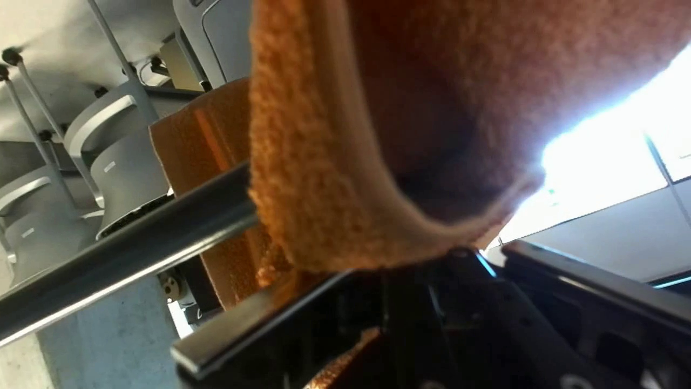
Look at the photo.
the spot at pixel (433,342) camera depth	8.5 cm.
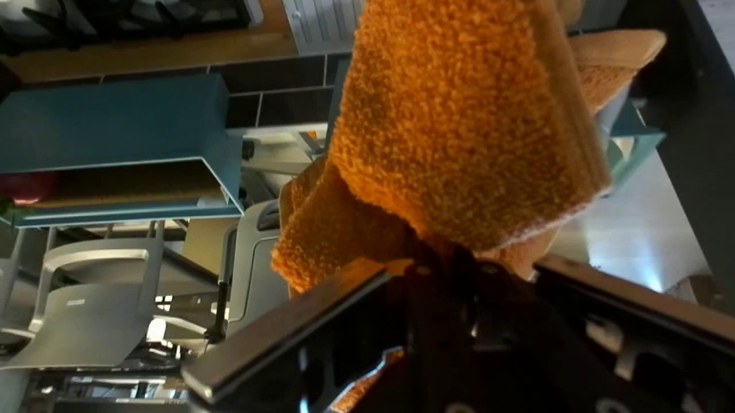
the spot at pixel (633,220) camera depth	213.8 cm.
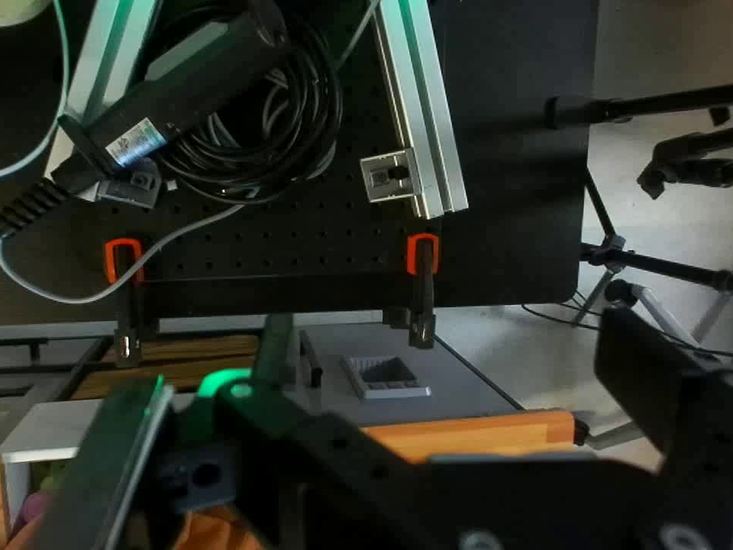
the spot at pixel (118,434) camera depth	9.8 cm.
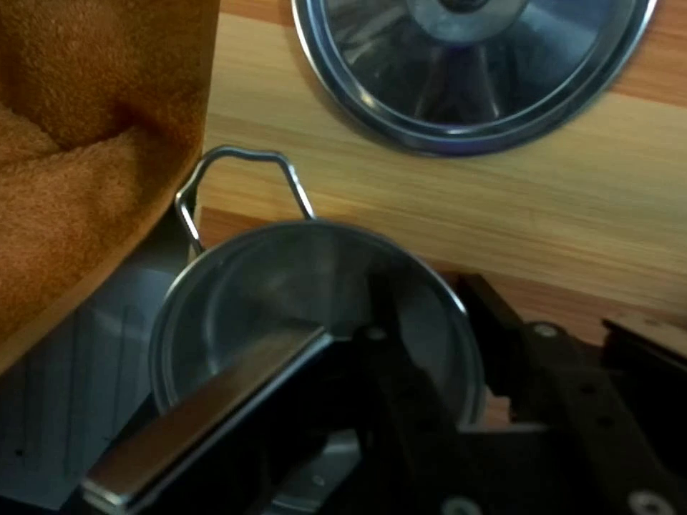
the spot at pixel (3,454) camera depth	21.1 cm.
